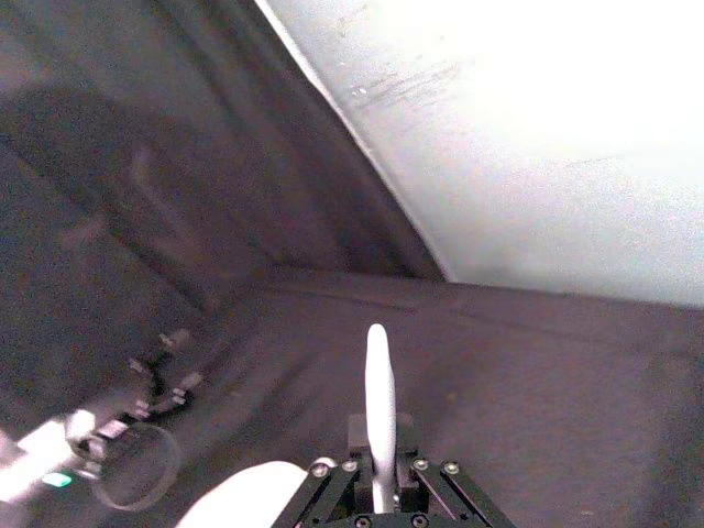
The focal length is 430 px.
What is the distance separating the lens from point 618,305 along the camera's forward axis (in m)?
0.325

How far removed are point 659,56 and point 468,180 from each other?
35.5 centimetres

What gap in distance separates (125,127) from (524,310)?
0.776m

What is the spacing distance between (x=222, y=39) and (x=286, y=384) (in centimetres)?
65.7

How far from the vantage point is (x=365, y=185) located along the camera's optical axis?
0.924 meters

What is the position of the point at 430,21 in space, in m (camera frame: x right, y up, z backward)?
(0.114, 0.348, -0.614)

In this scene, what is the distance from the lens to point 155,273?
88.4 centimetres

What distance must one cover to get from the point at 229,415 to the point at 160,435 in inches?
6.07

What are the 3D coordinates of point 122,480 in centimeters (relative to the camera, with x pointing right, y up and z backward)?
(-31.2, -29.4, -58.6)

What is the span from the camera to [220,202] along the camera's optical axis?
90.6cm

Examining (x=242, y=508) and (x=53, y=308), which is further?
(x=53, y=308)

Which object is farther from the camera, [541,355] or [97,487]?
[97,487]

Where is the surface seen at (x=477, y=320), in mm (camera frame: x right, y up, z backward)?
(119, -52, -406)

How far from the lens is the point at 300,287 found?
735mm

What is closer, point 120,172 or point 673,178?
point 673,178

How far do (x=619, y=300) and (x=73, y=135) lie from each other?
34.42 inches

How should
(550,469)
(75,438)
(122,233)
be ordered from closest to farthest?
1. (550,469)
2. (75,438)
3. (122,233)

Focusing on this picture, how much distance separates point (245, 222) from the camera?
93.4 centimetres

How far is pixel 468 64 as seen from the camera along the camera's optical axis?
62.2 centimetres

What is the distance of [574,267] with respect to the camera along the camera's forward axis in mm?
763

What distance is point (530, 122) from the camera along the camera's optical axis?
2.044ft

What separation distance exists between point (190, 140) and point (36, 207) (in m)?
0.297

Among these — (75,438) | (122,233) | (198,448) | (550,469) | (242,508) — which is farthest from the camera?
(122,233)
